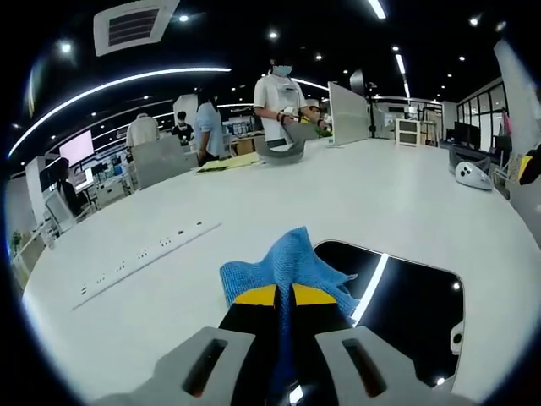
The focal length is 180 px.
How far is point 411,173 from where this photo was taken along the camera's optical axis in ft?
1.235

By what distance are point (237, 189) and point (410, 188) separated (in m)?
0.374

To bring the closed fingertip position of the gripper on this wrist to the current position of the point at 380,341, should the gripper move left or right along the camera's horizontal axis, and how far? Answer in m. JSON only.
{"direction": "right", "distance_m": 0.042}

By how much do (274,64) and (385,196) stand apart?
1447 millimetres

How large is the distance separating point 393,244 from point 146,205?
21.11 inches

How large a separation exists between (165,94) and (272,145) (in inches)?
193.22

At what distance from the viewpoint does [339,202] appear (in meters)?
0.272

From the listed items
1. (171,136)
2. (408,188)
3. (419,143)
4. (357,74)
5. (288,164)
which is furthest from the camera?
(357,74)

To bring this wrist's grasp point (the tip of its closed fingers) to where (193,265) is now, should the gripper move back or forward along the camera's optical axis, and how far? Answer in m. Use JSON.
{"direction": "forward", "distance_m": 0.047}

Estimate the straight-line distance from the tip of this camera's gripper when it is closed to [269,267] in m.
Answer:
0.010

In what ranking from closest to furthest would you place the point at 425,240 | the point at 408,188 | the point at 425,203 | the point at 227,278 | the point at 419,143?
the point at 227,278
the point at 425,240
the point at 425,203
the point at 408,188
the point at 419,143

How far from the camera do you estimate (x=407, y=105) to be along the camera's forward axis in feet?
13.797

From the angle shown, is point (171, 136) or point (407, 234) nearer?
point (407, 234)

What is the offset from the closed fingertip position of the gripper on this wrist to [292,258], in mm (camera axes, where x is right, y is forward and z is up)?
(12, 11, 11)

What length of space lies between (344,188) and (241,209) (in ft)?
0.639

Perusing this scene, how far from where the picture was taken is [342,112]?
0.883m

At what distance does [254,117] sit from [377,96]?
4.384 m

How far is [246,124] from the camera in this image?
17.539ft

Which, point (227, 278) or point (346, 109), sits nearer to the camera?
point (227, 278)

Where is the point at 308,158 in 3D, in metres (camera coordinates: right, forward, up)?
(0.100, 0.633, 0.178)

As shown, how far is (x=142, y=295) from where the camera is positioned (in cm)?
12.5

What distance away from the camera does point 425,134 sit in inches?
146.51

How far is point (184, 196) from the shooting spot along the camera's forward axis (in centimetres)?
39.9

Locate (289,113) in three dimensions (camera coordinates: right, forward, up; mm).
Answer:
(67, 1229, 712)

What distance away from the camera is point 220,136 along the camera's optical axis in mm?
1944

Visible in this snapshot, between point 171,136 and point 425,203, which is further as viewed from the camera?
point 171,136

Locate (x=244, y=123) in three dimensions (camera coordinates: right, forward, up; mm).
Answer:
(-1178, 5315, 2728)
